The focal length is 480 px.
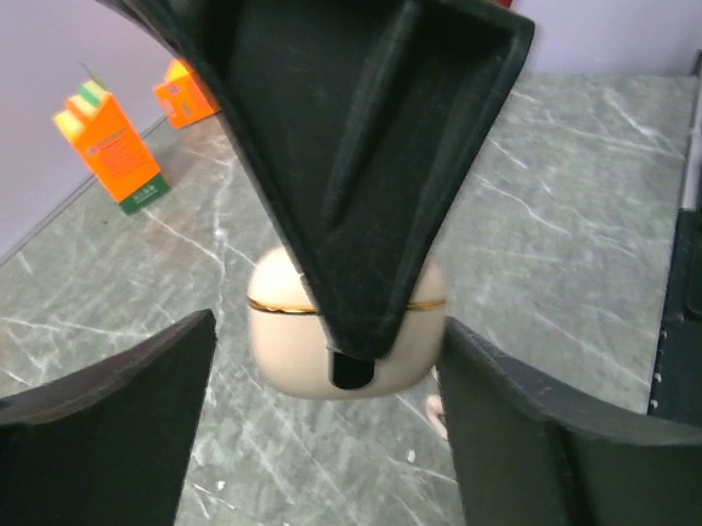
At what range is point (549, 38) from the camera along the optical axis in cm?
62.2

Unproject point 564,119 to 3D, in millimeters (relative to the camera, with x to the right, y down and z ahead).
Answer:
(241, -162, 541)

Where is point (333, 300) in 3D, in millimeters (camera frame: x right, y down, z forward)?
(-4, 9, 110)

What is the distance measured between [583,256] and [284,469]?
11.87 inches

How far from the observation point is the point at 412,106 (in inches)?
3.93

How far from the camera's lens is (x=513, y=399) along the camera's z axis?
8.4cm

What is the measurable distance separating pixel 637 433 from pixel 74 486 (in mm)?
83

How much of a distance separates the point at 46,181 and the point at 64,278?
193 millimetres

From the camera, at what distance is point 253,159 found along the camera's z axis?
95 millimetres

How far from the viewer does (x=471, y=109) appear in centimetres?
9.7

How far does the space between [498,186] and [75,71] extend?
58.8 cm

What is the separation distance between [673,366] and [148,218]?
562mm

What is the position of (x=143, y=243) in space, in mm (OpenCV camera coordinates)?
(-247, -23, 561)

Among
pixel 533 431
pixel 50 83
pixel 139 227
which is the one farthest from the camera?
pixel 50 83

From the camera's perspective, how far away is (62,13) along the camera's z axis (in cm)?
61.8

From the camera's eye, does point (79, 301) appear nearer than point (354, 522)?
No

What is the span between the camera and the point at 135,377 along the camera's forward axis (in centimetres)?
9.4

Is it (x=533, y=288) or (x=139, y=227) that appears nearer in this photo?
(x=533, y=288)

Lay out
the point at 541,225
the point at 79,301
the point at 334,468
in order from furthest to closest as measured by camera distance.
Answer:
the point at 79,301, the point at 541,225, the point at 334,468

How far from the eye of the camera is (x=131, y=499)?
3.67 inches

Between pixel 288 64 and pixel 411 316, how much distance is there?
6.6 cm

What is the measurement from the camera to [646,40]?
1.901ft

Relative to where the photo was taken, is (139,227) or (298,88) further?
(139,227)
